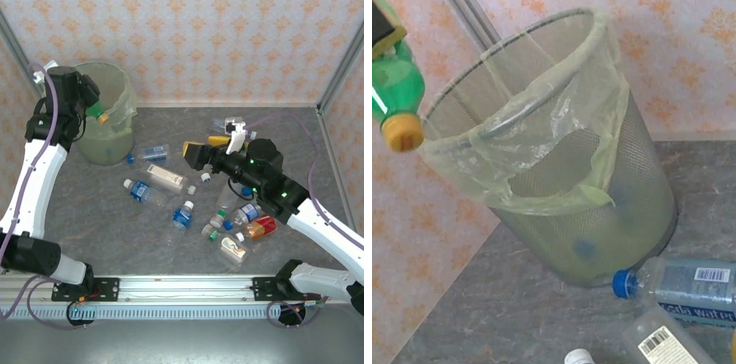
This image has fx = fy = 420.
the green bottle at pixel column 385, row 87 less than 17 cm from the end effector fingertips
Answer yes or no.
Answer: no
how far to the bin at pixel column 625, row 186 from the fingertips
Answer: My estimate: 39.9 cm.
